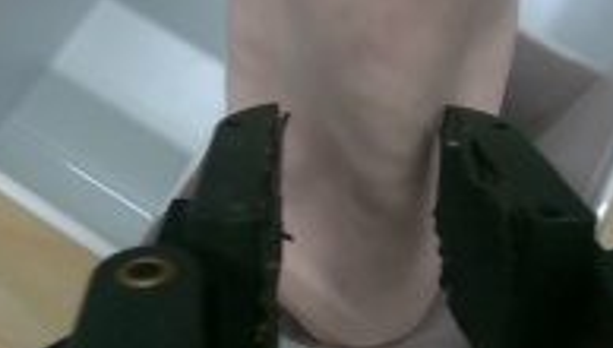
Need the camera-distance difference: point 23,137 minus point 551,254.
11.3 centimeters

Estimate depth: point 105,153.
18.3 centimeters

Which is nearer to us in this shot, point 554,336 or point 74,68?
point 554,336

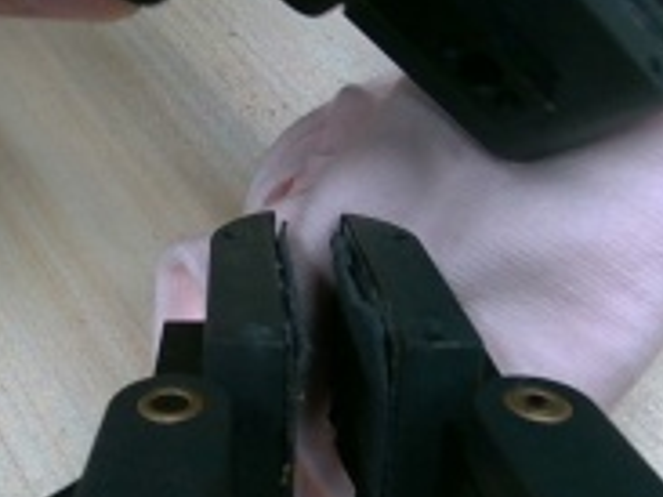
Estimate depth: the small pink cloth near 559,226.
10.3 centimeters

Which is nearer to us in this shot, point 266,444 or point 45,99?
point 266,444

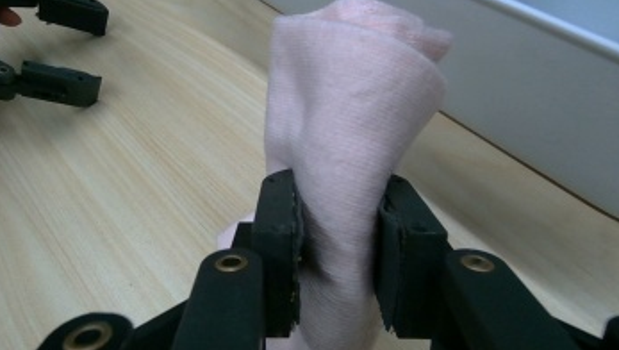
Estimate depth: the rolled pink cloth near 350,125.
8.1 centimeters

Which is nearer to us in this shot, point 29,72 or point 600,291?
point 600,291

